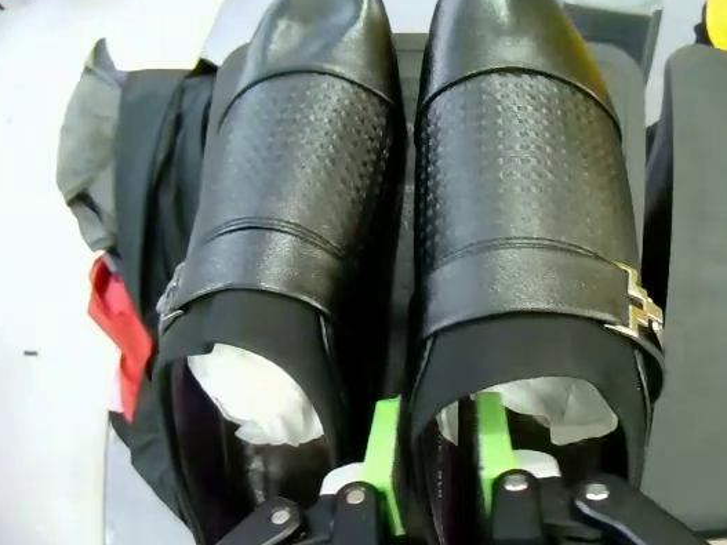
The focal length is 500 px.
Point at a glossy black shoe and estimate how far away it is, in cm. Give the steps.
Position in the image: (526, 249)
Edges: (419, 277), (632, 283)
Size in pixels = √((632 − 419)² + (283 − 277)²) = 213 px
Actual size ≈ 6.5 cm
Distance from the camera = focal length × actual size / size in pixels = 500 × 6.5 / 213 = 15.3 cm
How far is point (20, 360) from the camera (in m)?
1.293
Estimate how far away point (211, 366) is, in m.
0.151
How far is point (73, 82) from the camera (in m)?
1.569
